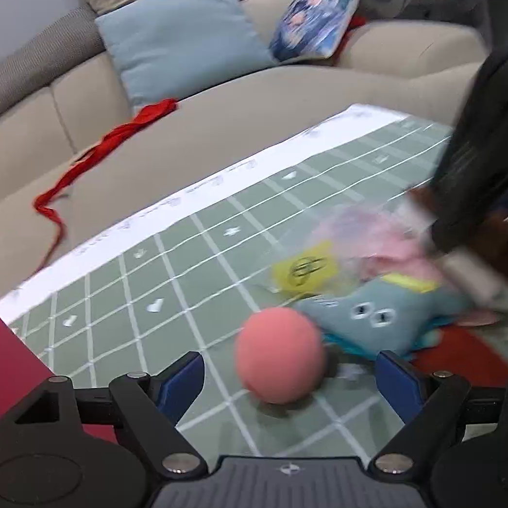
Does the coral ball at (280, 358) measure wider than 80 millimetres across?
no

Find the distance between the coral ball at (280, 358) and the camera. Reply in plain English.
Estimated at 176 millimetres.

